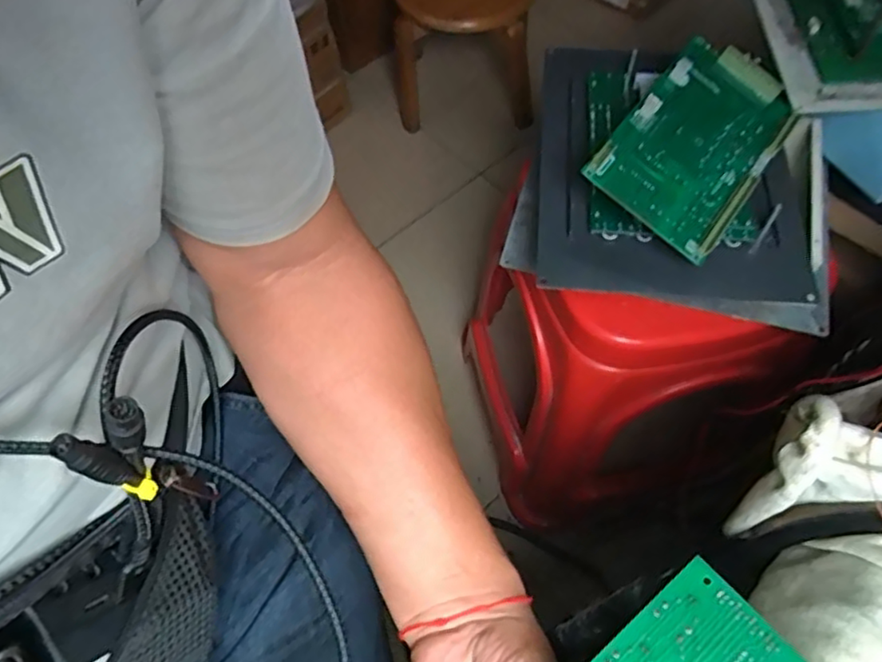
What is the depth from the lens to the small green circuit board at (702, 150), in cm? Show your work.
Edges: (759, 62), (635, 219)
Physical span parallel to the image plane ≈ 17.0 cm
Span in pixels = √((759 - 635)² + (219 - 62)²) = 200 px
Focal length ≈ 620 px
Distance = focal length · physical span / span in pixels = 620 · 17.0 / 200 = 52.7 cm
